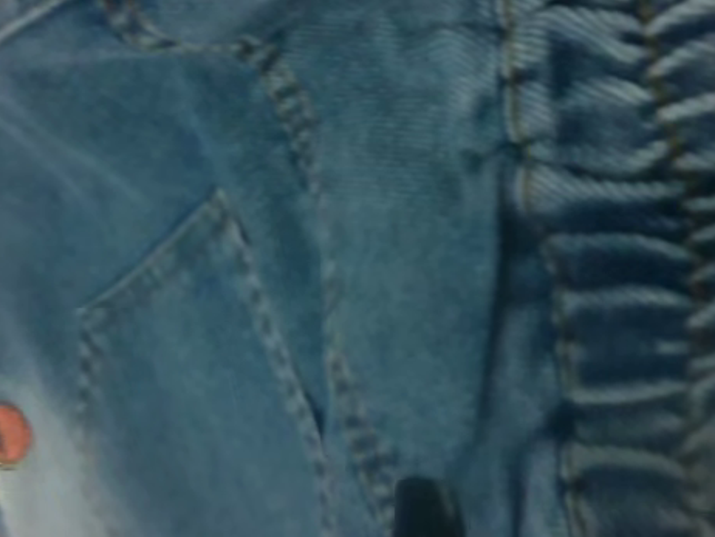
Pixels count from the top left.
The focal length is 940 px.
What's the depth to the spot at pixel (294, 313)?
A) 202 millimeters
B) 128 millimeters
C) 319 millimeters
A)
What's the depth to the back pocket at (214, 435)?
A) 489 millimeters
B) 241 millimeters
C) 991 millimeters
B)
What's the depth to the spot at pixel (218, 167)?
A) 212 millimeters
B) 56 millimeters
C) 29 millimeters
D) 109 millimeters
A)
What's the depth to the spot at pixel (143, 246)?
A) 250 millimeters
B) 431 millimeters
A)
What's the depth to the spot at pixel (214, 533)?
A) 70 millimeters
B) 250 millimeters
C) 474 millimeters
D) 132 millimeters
B)
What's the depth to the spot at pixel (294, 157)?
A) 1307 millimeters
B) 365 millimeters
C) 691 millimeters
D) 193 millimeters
D)
